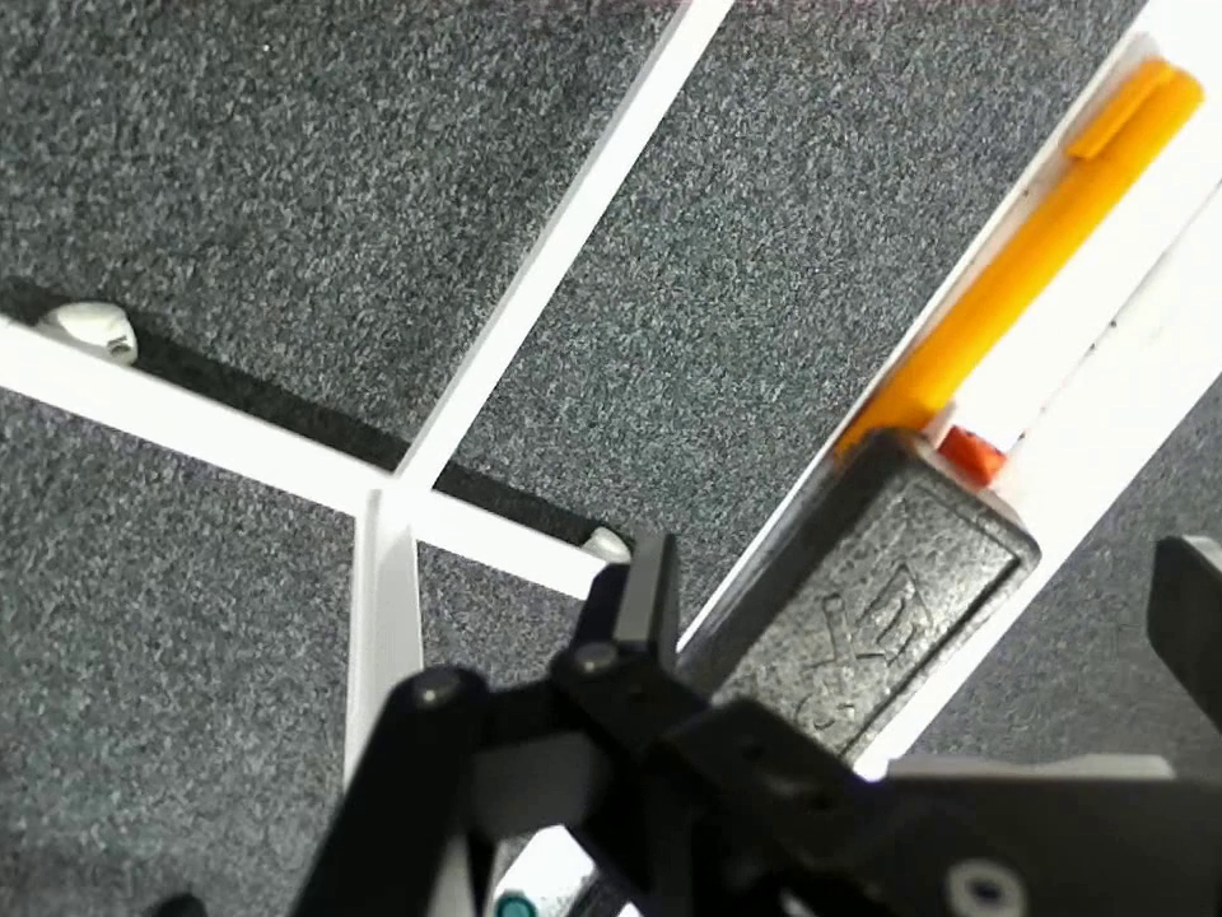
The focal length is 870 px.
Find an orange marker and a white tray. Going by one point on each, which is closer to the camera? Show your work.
Orange marker: at (1032, 256), depth ≈ 23.9 cm
White tray: at (1192, 320), depth ≈ 26.6 cm
Compare the depths: 23.9 < 26.6
Answer: orange marker
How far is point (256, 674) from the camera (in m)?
1.08
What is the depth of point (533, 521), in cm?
111.9
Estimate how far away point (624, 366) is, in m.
1.07
